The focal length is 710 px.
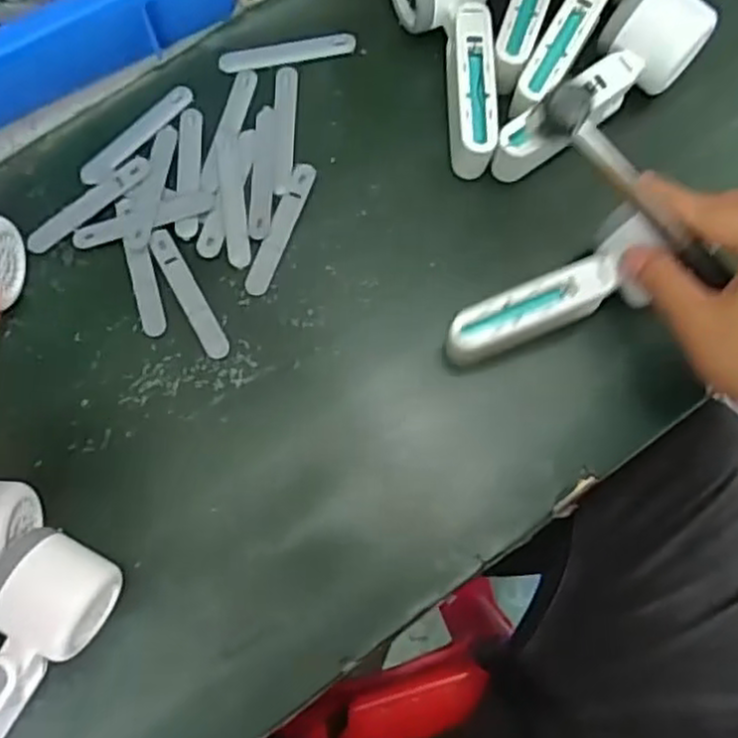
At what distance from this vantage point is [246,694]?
0.406 metres

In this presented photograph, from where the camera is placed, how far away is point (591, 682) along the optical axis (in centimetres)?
48.8

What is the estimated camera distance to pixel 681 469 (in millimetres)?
528

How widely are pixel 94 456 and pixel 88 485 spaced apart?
18 millimetres

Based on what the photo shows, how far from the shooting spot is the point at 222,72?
1.684 feet

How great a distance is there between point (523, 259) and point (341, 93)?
6.91 inches

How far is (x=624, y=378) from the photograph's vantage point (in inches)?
17.97

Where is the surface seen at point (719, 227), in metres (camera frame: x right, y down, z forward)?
(0.186, -0.073, 0.386)

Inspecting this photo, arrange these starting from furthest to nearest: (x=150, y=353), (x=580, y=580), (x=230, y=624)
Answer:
(x=580, y=580) > (x=150, y=353) > (x=230, y=624)

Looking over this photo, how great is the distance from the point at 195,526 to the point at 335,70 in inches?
12.91

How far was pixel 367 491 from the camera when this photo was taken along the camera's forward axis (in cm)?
44.3

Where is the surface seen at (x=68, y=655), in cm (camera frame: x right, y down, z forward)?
(-16.6, 15.9, 38.1)

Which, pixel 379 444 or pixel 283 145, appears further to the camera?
pixel 283 145

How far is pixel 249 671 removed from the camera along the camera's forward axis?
40.9 centimetres

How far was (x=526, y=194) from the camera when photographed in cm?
48.6

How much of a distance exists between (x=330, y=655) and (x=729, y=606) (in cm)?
28.8

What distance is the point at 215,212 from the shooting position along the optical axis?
1.585 feet

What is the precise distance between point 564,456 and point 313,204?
234mm

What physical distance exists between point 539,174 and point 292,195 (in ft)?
0.548

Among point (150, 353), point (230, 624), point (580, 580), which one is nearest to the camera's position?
point (230, 624)

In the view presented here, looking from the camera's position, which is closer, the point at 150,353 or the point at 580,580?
the point at 150,353

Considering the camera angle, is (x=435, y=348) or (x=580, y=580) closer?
(x=435, y=348)

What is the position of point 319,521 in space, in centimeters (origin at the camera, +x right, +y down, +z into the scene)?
(-3.1, 9.6, 43.5)
